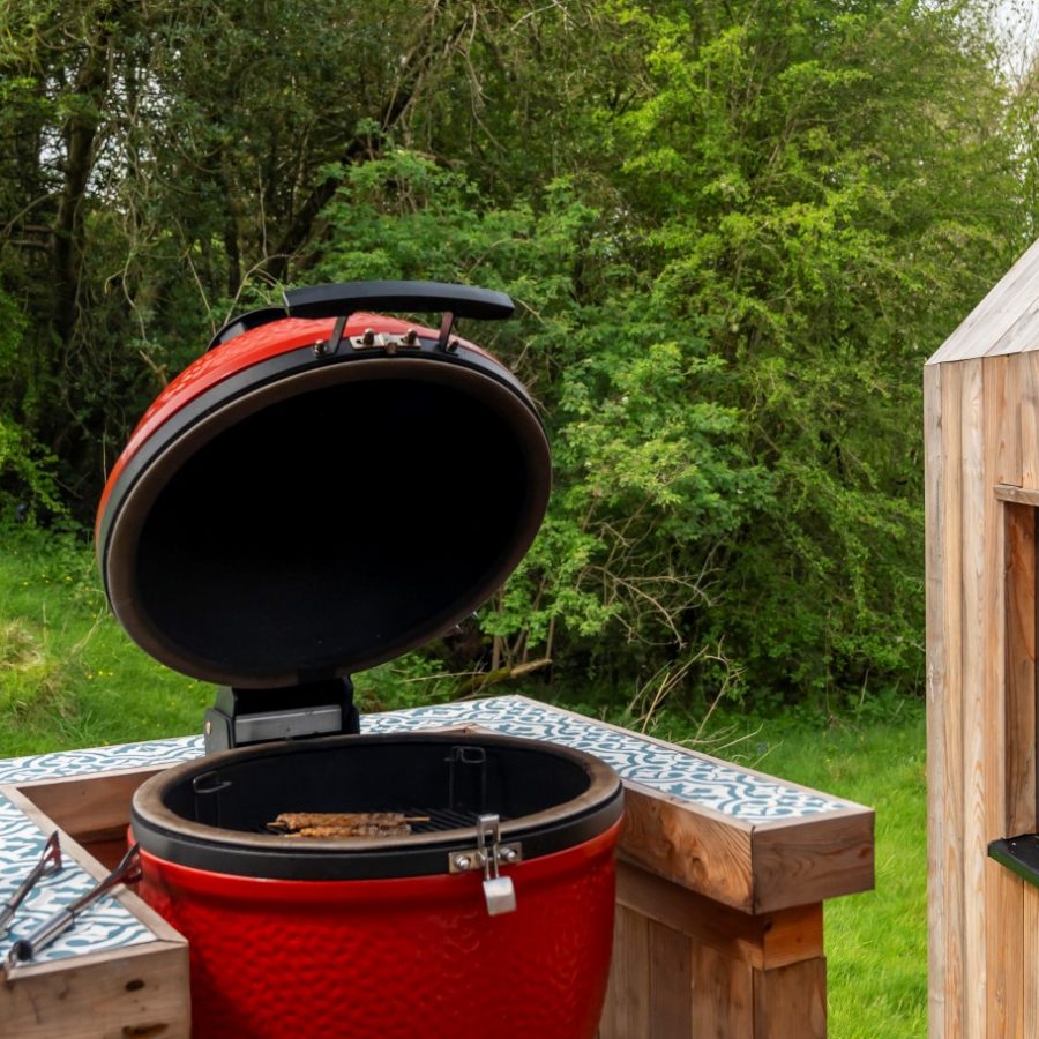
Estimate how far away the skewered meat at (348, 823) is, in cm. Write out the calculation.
Opposite edges: (268, 822), (426, 822)
Real span: about 27.4 cm
Span in pixels = 426 - 268 = 158 px
Focal length: about 1450 px
Depth = focal length * real span / span in pixels = 1450 * 27.4 / 158 = 251.5 cm
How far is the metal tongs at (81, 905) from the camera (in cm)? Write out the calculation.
Opposite edges: (10, 963), (138, 857)
Real span: about 23.1 cm
Span in pixels = sqrt((138 - 10)^2 + (963 - 857)^2) = 166 px
Depth = focal length * real span / span in pixels = 1450 * 23.1 / 166 = 201.8 cm
